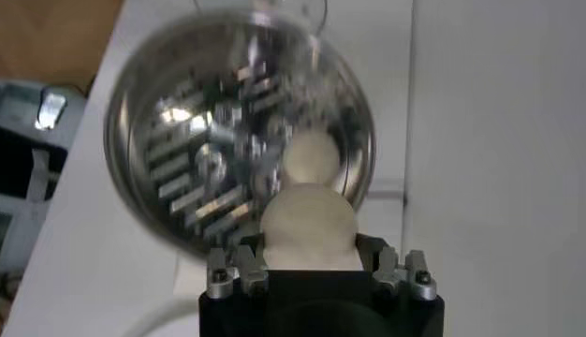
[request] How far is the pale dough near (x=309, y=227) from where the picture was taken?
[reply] Around 22.8 cm
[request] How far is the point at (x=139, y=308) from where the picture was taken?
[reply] Around 46.1 cm
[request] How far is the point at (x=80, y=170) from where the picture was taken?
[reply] Around 48.9 cm
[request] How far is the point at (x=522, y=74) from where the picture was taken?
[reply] Around 41.9 cm
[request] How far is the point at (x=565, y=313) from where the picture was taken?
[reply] Around 30.7 cm
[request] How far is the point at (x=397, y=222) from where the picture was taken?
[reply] Around 59.1 cm
